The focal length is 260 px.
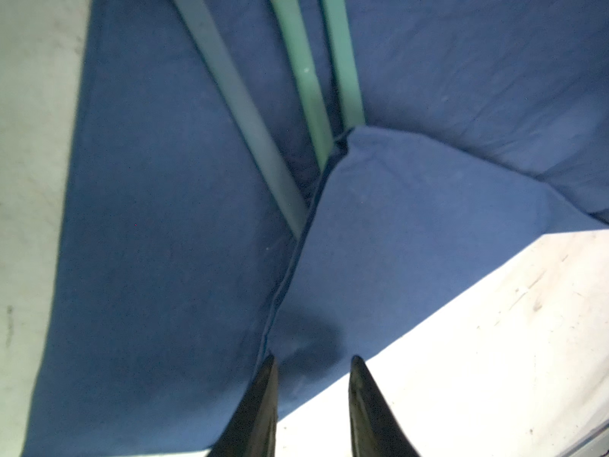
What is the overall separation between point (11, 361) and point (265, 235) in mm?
88

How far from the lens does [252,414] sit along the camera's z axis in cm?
6.8

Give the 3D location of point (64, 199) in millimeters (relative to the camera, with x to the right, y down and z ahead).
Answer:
(-70, -8, 78)

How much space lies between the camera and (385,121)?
0.265 feet

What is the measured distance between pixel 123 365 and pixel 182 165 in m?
0.062

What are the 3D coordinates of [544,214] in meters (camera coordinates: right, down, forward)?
(0.110, -0.006, 0.113)

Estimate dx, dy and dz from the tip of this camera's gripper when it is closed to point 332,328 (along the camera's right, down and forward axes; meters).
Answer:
(0.008, -0.014, 0.004)

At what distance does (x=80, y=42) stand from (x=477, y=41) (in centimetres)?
11.6

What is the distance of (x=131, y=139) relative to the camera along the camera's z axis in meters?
0.072

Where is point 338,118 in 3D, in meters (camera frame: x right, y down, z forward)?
(0.011, -0.032, 0.078)

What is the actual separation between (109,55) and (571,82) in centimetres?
15.5

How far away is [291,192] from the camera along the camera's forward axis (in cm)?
8.1

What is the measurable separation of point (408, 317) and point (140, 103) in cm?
12.1

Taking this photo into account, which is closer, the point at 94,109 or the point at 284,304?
the point at 94,109

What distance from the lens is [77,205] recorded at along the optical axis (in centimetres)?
7.5

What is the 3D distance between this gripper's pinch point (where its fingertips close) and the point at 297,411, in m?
0.035

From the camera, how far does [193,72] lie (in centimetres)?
6.9

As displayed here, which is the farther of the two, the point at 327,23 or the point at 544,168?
the point at 544,168

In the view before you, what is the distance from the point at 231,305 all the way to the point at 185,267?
19 millimetres

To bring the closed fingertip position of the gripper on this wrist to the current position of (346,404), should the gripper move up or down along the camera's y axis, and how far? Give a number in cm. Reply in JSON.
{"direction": "down", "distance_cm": 2.8}

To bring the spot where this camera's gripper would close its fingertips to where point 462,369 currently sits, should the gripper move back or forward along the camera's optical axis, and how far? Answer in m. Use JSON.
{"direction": "forward", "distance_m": 0.040}

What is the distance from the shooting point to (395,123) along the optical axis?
3.21 inches

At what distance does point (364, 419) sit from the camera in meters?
0.069

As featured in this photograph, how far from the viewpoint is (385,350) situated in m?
0.119

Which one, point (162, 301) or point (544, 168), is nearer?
point (162, 301)
